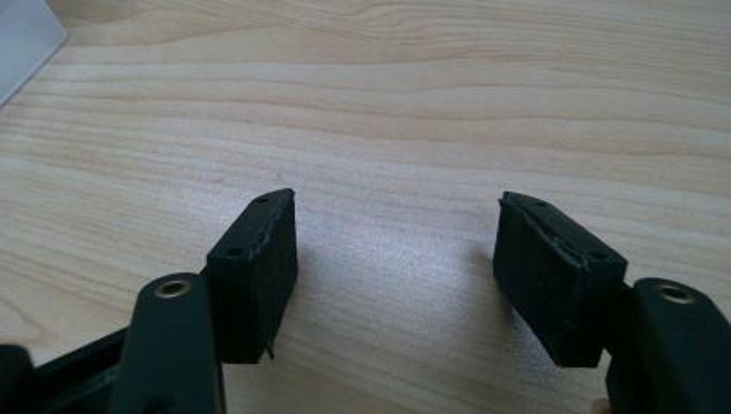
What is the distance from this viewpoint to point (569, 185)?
0.396ft

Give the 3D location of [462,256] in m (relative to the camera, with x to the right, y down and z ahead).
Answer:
(0.028, 0.014, 0.109)

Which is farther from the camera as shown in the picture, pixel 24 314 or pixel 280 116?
pixel 280 116

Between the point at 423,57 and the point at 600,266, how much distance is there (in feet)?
0.37

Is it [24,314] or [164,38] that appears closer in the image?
[24,314]

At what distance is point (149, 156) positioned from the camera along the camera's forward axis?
0.12 metres

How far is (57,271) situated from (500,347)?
0.12 m

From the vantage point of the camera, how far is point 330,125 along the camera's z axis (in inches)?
5.22

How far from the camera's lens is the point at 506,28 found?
0.522 feet

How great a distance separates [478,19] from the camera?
162 millimetres

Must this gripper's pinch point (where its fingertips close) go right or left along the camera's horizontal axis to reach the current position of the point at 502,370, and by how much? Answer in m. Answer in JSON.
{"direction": "right", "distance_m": 0.026}

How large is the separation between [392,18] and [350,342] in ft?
0.44

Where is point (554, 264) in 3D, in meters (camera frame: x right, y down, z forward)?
(0.036, 0.011, 0.070)

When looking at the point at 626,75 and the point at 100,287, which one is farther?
the point at 626,75

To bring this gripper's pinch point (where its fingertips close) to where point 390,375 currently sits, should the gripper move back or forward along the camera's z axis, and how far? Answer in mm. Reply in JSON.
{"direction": "back", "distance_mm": 19}

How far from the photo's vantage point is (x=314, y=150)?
4.99 inches

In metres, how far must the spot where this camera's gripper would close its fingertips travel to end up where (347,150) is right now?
0.03

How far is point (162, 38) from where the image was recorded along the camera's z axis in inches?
6.10

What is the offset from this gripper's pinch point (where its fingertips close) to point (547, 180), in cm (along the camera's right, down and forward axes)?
(5.1, -1.5, 0.9)

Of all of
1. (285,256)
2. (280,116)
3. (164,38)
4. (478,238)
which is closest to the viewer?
(285,256)

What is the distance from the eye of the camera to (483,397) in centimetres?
9.1

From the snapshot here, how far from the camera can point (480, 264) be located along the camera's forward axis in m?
0.11

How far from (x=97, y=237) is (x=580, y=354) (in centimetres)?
12.8

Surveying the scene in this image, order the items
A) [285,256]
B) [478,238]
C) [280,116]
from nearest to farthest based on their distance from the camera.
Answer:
[285,256] < [478,238] < [280,116]

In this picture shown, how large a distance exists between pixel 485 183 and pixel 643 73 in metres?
0.09

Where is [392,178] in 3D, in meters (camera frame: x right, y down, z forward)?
(0.009, -0.009, 0.122)

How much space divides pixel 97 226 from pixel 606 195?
15.8 cm
